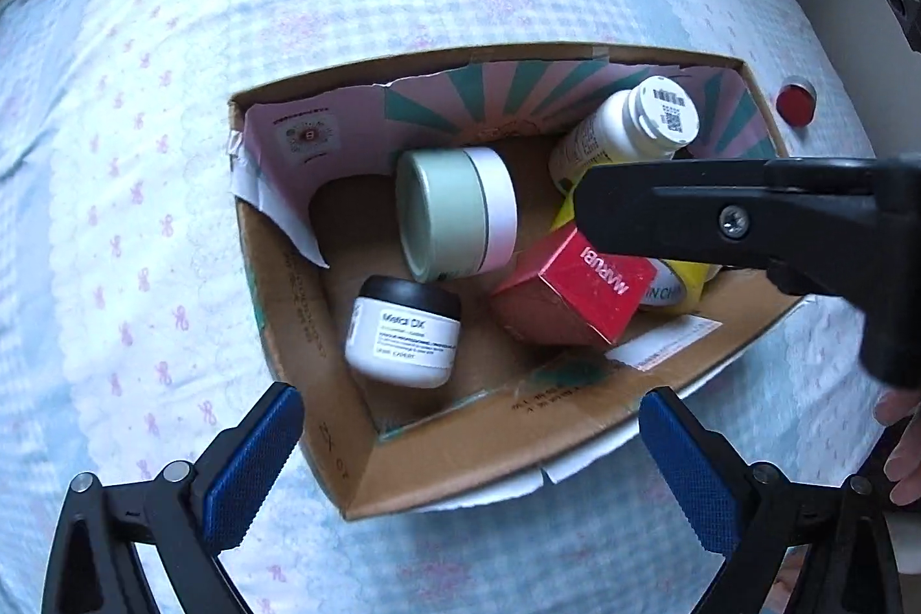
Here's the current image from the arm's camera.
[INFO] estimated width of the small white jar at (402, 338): 1.9 inches
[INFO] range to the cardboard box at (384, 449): 6.9 inches
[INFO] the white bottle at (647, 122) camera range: 6.3 inches
